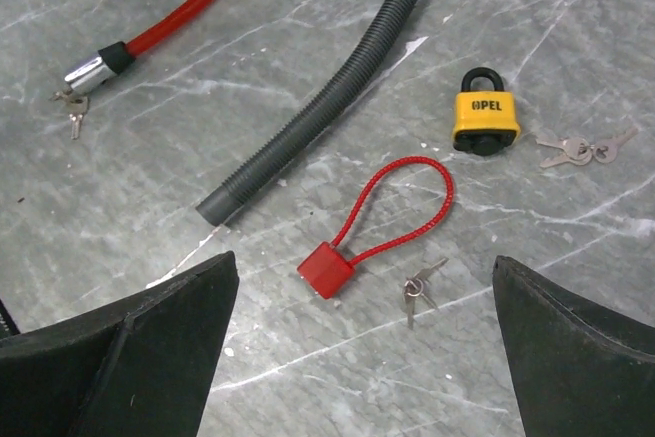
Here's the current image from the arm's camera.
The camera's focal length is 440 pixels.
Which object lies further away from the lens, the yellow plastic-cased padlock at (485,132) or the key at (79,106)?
The key
